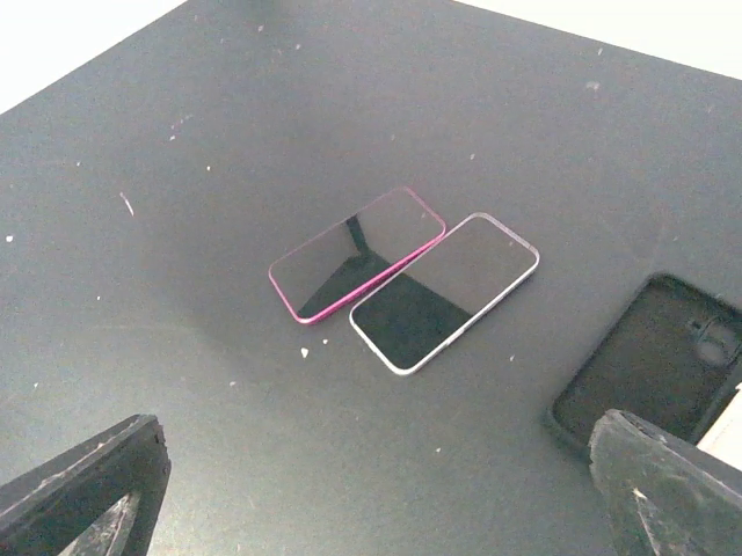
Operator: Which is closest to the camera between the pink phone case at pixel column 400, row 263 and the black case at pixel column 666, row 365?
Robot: The black case.
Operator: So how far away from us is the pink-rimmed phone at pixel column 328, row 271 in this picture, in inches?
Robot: 14.9 inches.
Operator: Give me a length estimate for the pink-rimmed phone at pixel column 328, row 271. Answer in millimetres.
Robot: 149 millimetres.
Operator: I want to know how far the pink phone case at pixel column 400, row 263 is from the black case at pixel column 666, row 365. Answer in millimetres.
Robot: 199 millimetres.
